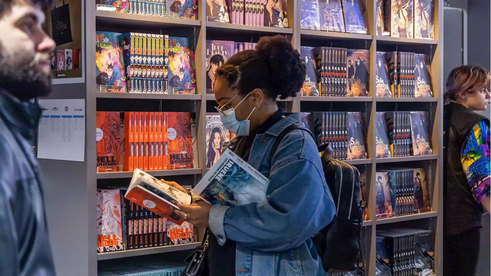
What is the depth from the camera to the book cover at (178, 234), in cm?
297.5
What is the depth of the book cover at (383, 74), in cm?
374.8
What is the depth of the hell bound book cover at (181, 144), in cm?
297.1
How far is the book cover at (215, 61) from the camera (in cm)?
307.4
